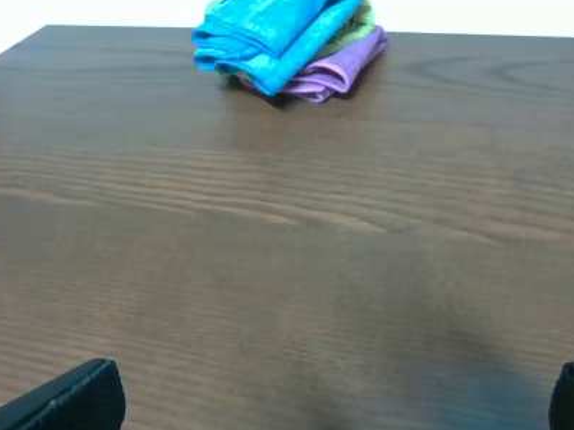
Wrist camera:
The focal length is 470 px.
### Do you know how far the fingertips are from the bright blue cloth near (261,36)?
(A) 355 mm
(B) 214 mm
A

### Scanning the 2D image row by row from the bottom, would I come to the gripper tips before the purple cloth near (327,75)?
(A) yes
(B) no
A

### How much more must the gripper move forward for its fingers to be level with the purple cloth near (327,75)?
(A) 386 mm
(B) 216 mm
A

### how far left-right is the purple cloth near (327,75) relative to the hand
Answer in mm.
6 mm to the left

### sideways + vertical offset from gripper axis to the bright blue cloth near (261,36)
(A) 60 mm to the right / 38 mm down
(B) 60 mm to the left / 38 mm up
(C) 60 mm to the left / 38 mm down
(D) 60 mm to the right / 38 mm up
B

